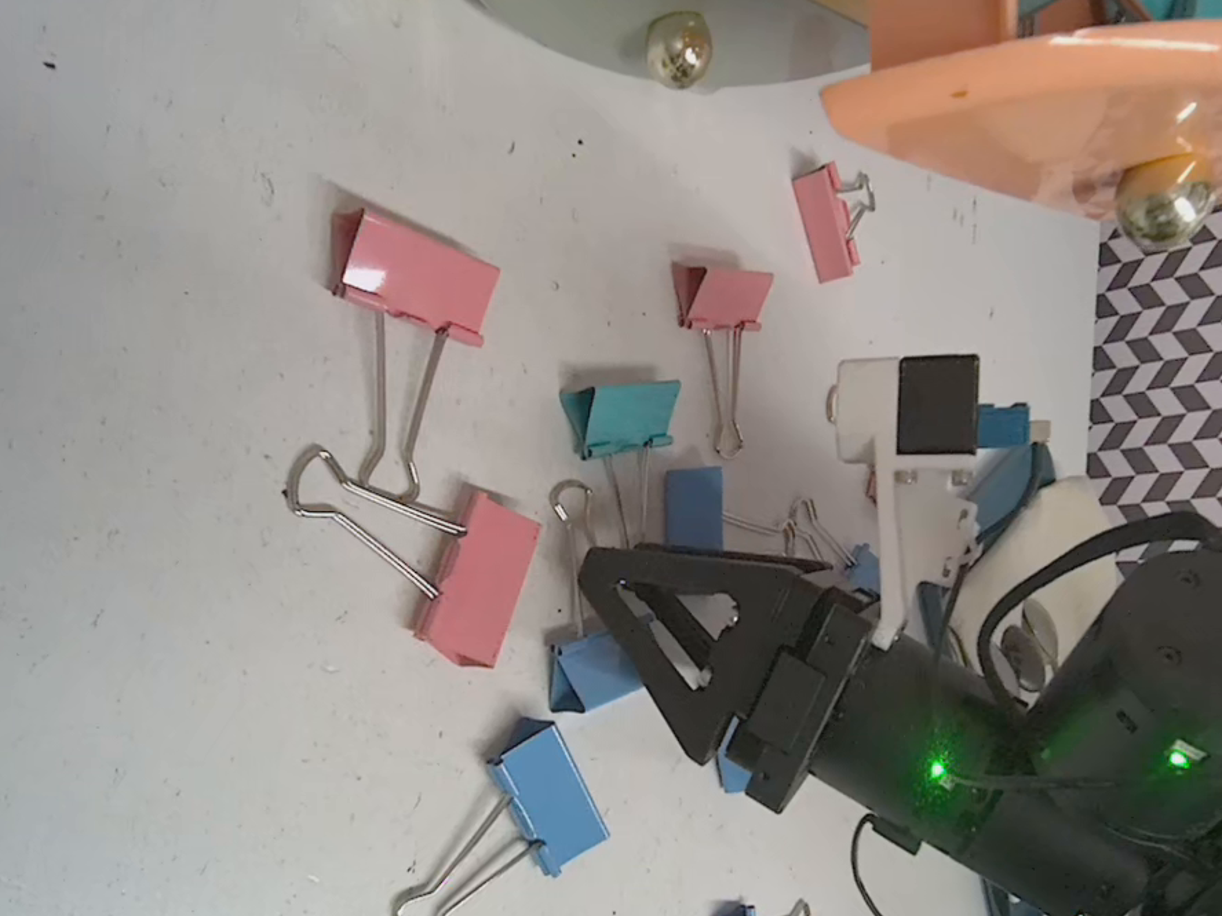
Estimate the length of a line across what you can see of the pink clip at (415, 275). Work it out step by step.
Real size ≈ 5.0 cm
Edge pixels: (348, 251), (489, 303)
Size in the image = √((489 − 348)² + (303 − 251)²) = 150 px
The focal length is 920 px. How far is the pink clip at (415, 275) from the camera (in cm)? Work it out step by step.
Depth = focal length × real size ÷ size in the image = 920 × 5.0 ÷ 150 = 30.7 cm
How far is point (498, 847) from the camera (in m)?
0.341
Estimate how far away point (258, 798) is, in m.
0.275
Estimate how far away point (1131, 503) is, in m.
0.857
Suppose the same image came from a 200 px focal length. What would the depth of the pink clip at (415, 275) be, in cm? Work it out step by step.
Depth = focal length × real size ÷ size in the image = 200 × 5.0 ÷ 150 = 6.7 cm
